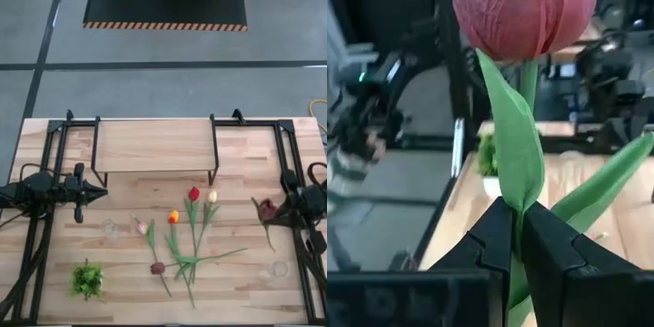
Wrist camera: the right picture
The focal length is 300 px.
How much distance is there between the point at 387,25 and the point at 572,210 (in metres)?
3.75

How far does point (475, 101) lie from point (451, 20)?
0.20 metres

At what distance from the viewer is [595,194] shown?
0.385 ft

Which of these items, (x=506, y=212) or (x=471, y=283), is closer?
(x=471, y=283)

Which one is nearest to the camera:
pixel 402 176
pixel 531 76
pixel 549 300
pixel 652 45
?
pixel 549 300

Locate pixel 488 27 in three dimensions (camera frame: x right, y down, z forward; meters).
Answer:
(-0.001, -0.042, 0.091)

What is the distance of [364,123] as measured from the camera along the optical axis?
2.331ft

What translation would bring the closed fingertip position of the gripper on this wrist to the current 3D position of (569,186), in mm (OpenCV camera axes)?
(174, 37, 589)

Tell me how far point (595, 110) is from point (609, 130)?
8.1cm

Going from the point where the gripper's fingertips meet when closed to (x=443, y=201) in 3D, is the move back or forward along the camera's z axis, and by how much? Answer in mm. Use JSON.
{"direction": "forward", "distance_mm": 591}

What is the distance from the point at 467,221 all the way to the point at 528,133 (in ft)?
1.83

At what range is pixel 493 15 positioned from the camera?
0.09 m

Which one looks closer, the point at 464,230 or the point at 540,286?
the point at 540,286

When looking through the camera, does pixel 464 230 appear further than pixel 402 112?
No

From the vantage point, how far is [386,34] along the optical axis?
335.5 centimetres

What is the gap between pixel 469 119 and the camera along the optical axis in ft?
2.64

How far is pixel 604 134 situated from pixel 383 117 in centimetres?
57.1

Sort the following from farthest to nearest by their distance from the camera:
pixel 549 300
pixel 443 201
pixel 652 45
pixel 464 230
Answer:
pixel 652 45
pixel 443 201
pixel 464 230
pixel 549 300

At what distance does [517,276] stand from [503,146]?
4.4cm

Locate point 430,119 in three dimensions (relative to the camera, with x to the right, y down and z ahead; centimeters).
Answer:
(-61.1, -44.6, 299.1)

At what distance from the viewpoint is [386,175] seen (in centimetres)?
227.0

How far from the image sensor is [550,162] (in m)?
0.79

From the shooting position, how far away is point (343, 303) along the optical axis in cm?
3.6

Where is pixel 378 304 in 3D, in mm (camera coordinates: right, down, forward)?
(-14, 17, 36)

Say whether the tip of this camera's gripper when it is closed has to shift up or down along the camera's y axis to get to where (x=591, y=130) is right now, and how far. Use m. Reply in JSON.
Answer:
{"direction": "up", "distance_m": 0.085}

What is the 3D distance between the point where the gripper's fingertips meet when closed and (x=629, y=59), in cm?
57.6

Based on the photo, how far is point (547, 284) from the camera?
72 mm
